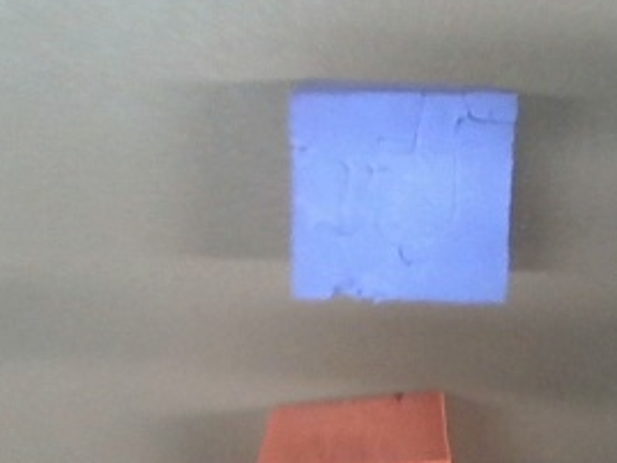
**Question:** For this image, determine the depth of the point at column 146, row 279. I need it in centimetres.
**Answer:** 31.7 cm

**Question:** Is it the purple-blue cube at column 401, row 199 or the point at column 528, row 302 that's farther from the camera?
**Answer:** The point at column 528, row 302

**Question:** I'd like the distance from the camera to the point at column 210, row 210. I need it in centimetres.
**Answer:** 31.0 cm

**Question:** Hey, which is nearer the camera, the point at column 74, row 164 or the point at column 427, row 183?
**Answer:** The point at column 427, row 183

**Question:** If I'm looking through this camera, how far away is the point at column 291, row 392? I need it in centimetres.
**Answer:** 32.3 cm

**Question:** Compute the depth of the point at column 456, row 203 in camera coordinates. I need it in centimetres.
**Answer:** 24.7 cm

